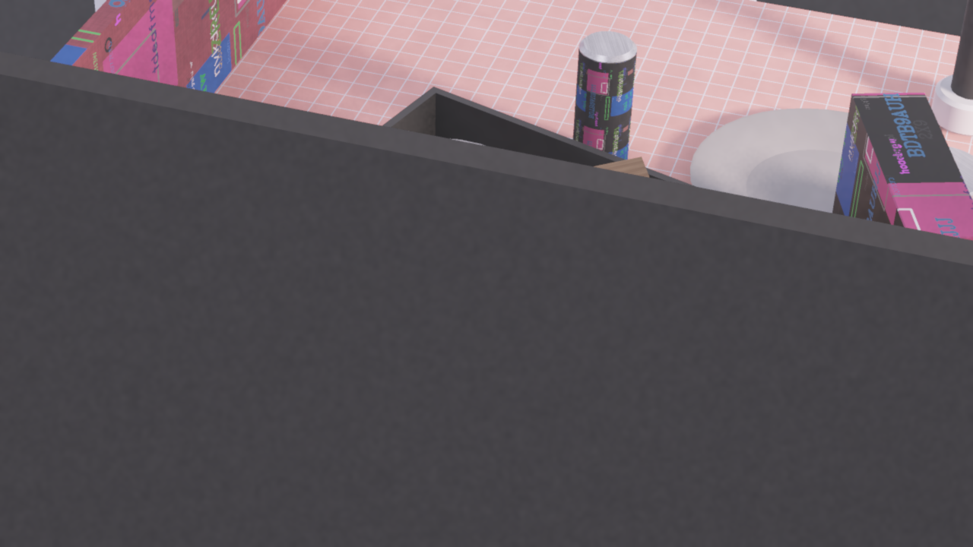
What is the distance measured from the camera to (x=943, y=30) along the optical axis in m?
3.83

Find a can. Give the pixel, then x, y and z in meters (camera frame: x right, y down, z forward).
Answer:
[605,92], at (0.108, -0.165, 1.860)

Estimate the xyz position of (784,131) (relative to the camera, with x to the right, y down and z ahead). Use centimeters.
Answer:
(28.8, -13.7, 197.6)

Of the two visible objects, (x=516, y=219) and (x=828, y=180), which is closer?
(x=516, y=219)

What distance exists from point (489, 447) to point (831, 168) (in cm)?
92.8

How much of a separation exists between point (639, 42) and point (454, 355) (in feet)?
3.65

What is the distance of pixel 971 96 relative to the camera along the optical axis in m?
1.99

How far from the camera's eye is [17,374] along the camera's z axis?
1171 millimetres

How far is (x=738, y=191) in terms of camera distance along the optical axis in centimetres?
190.2

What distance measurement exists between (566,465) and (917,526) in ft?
0.61

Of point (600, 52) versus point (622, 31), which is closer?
point (600, 52)

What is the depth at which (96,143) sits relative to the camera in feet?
3.45

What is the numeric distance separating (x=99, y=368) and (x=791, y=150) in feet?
3.21

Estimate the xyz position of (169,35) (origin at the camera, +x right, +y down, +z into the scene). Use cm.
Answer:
(-29.2, -21.9, 188.2)

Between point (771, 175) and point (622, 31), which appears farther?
point (622, 31)

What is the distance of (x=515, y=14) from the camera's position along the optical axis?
2.16 meters

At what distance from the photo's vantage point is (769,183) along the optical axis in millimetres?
1918

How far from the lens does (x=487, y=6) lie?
2.17 meters
